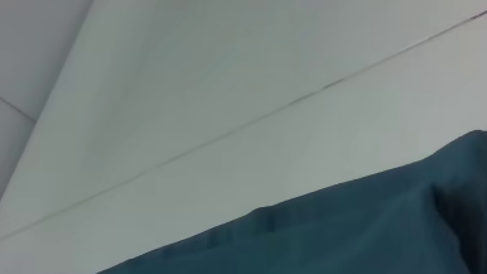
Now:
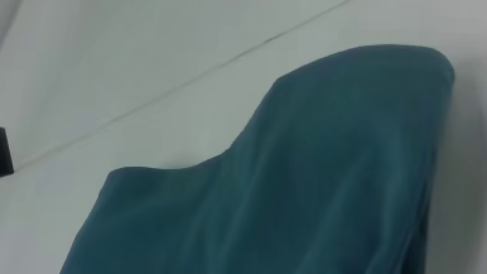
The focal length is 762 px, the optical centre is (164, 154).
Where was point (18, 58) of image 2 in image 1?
[73, 94]
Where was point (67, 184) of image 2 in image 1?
[125, 222]
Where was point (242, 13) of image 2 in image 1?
[302, 57]
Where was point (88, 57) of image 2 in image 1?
[145, 95]
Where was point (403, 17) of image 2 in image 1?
[468, 67]
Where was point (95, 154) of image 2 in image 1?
[153, 192]
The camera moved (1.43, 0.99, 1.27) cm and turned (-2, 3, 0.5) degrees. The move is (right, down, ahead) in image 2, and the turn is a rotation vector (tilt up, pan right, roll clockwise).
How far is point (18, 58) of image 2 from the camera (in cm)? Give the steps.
In image 1: (73, 94)
Lens distortion: small
With the camera's turn undone = (73, 94) rotated by (2, -3, -0.5) degrees = (31, 68)
Parallax in x = 31 - 18 = 13 px
Pixels from centre = 31 - 164 = -133 px
Depth = (focal length * move right - pixels from centre * move ahead) / parallax = (762 * 1.43 - (-133) * 1.27) / 13 = (1089.66 - (-168.91)) / 13 = 1258.57 / 13 = 96.8 cm
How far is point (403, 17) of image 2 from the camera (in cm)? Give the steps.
In image 1: (468, 67)
Lens distortion: small
With the camera's turn undone = (468, 67) rotated by (2, -3, -0.5) degrees = (423, 39)
Parallax in y = 39 - 17 = 22 px
Pixels from centre = 39 - 154 = -115 px
Depth = (focal length * move down - pixels from centre * move ahead) / parallax = (762 * 0.99 - (-115) * 1.27) / 22 = (754.38 - (-146.05)) / 22 = 900.43 / 22 = 40.9 cm
